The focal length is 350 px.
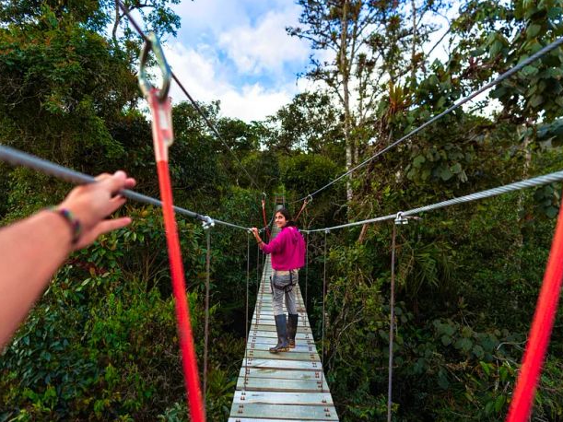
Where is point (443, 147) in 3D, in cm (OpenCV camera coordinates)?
(109, -43, 238)

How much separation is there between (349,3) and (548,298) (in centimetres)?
800

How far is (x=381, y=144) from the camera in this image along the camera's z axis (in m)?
3.04

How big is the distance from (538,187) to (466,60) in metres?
1.19

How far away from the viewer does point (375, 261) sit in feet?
10.4

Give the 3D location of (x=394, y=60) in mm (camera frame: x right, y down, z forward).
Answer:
(2272, -3026, 7037)

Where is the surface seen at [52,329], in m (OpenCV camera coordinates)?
(-1.47, 0.76, 2.16)

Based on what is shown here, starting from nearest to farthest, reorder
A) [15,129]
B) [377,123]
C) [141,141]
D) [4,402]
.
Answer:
[4,402] < [377,123] < [15,129] < [141,141]

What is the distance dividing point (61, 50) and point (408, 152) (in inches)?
153

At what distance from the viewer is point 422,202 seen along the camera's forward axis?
2922 mm

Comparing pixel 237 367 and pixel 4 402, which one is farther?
pixel 237 367

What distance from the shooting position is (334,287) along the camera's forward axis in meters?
3.20

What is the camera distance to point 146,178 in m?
5.24

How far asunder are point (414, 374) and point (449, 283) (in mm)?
961

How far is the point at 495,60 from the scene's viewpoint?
2.31 m

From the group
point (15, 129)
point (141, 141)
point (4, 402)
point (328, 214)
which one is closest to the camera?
point (4, 402)

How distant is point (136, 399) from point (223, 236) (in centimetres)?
287

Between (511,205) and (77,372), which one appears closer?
(77,372)

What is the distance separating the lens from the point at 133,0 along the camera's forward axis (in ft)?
22.1

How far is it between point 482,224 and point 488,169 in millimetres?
996

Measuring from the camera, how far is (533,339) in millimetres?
377

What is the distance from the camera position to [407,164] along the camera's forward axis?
292 centimetres

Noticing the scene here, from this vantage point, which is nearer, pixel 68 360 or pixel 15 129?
pixel 68 360
